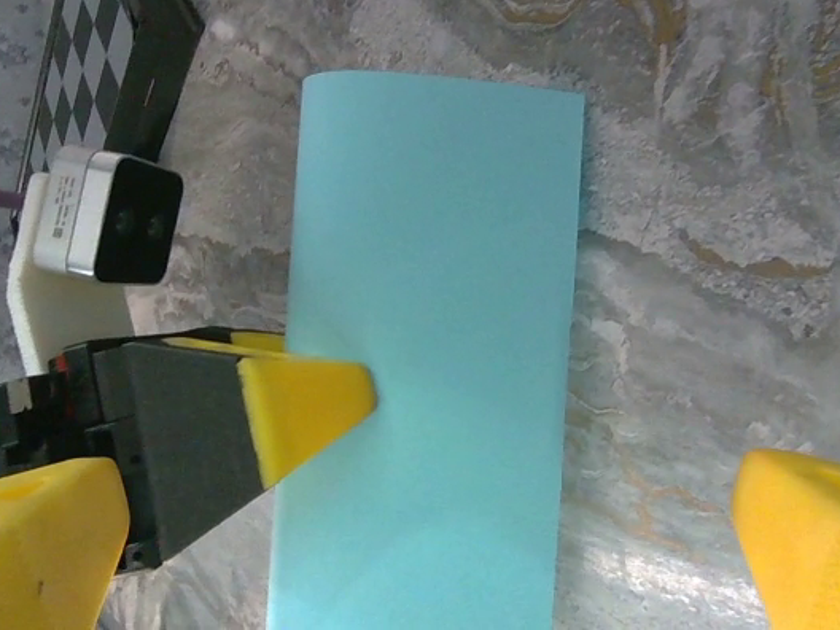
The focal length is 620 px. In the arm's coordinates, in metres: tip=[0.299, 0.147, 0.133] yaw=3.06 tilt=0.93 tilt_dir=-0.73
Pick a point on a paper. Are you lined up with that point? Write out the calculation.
Paper: pixel (433, 252)
Going straight down, the gripper lands at: (735, 388)
Gap right in the image ~ -0.070 m
Gap up in the image ~ 0.040 m
Image right, in the arm's axes = (cos(yaw), sin(yaw)) = (cos(3.06), sin(3.06)) = (-0.997, 0.082)
Image up, in the arm's axes = (-sin(yaw), cos(yaw)) = (-0.082, -0.997)
Move = gap right * image right + gap up * image up = -0.070 * (-0.997, 0.082) + 0.040 * (-0.082, -0.997) = (0.067, -0.046) m
Goal = tip + move = (0.299, 0.147) + (0.067, -0.046) = (0.366, 0.101) m
Length of the move = sqrt(0.067**2 + (-0.046)**2) = 0.081 m
Lined up (within 0.02 m)? 0.081 >= 0.02, so no
